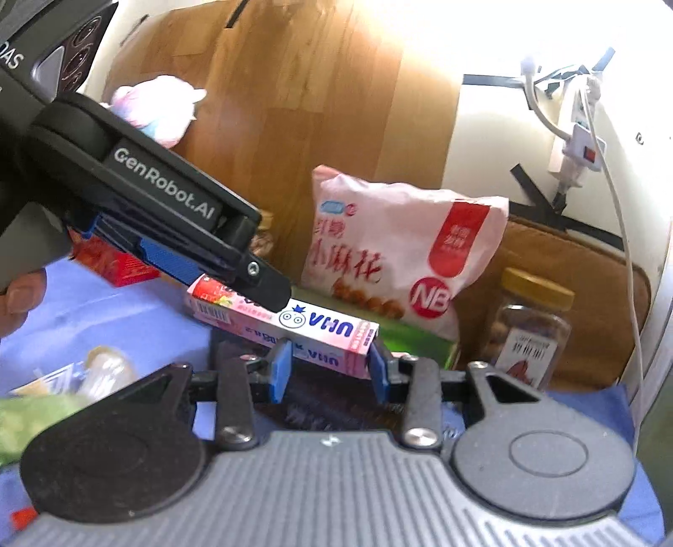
how far away is the spot at pixel x=301, y=85 from the camera in this shot
Answer: roughly 38.9cm
how far away is the pink snack bag seen at x=400, y=253 from the camera in this shot
Answer: roughly 32.2cm
how far away is the candy box seen at x=320, y=328 from the camera in this shot
Answer: roughly 13.9cm
how far away is the spot at pixel x=235, y=494 from the camera in this shot
Answer: roughly 4.0cm
how far away is the spot at pixel x=577, y=397 from the camera in this shot
Answer: roughly 30.9cm
how far away is the spot at pixel x=343, y=197 from the camera in this shot
Answer: roughly 35.2cm
From this vantage point, how far off is the spot at pixel x=248, y=92?
Answer: roughly 41.6cm
